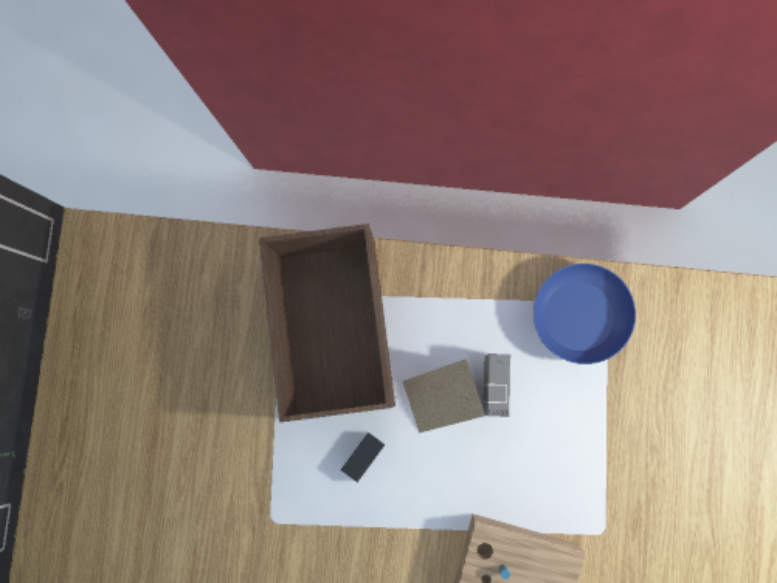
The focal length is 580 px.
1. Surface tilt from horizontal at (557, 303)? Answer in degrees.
1
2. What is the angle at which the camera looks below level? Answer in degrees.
80
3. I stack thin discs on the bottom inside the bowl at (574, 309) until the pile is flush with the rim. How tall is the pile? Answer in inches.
1.0
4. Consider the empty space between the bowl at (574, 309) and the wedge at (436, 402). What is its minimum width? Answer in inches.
3.5
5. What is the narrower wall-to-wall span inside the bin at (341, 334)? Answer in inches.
4.3
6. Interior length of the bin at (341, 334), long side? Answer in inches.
7.5
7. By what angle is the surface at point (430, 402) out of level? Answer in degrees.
41
